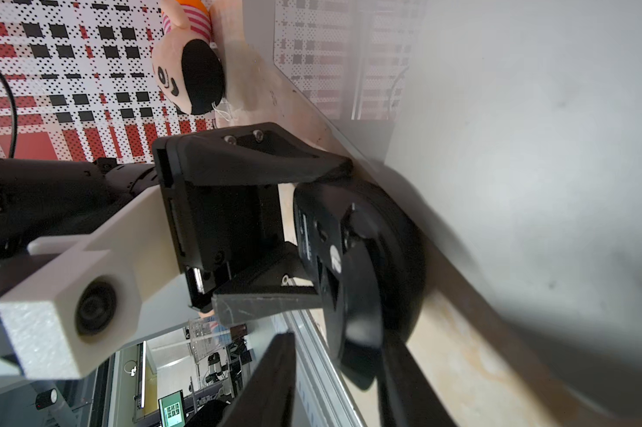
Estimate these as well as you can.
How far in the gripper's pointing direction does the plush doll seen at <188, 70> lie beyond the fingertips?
About 14.6 in

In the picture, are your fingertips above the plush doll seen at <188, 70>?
No

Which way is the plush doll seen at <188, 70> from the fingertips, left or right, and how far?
8.1 in left

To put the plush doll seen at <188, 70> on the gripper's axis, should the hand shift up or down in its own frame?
Up

